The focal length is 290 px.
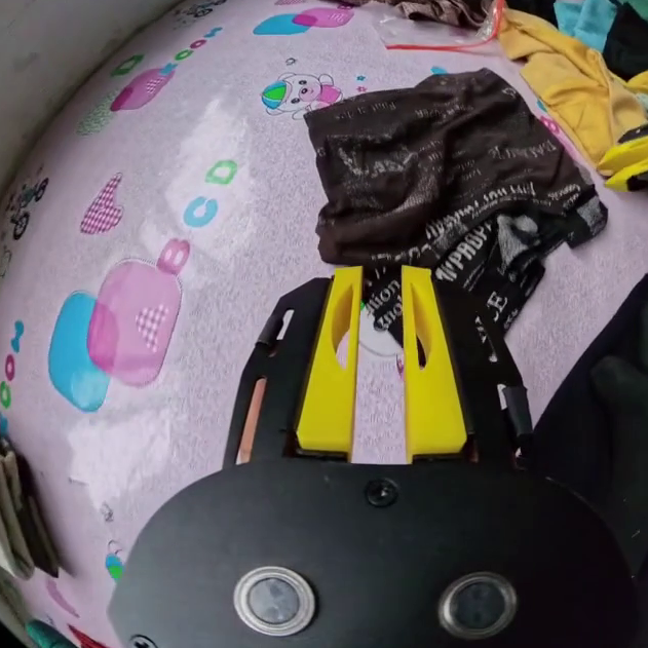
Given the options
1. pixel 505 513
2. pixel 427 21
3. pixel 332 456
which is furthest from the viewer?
pixel 427 21

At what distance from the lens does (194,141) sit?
0.323 m

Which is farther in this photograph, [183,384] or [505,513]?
[183,384]

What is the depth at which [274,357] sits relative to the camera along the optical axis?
8.8cm

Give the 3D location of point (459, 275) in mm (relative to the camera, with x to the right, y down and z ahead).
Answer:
(129, -44, 253)

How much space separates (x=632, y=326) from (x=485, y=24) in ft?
2.154

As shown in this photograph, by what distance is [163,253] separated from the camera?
294mm

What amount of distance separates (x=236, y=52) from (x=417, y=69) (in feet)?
1.088

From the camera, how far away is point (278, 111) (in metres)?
0.323

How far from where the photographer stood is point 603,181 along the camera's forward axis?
0.271 meters

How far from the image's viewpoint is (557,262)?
256 mm

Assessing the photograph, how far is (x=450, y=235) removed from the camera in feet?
0.836

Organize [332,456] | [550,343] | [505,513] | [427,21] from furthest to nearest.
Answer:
[427,21] → [550,343] → [332,456] → [505,513]

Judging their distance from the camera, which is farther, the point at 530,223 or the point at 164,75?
the point at 164,75

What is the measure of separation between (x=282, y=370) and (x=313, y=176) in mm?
277

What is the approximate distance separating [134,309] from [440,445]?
0.326m

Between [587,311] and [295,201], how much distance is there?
36.1 cm

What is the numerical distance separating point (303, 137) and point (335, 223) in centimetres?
15.3

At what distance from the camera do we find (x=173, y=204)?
30.6cm

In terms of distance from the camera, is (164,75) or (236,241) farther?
(164,75)

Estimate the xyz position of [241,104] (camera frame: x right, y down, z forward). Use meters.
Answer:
(-0.132, -0.304, 0.332)

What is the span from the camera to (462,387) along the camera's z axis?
0.073 m

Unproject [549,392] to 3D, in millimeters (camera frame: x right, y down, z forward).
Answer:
(224, 81, 234)
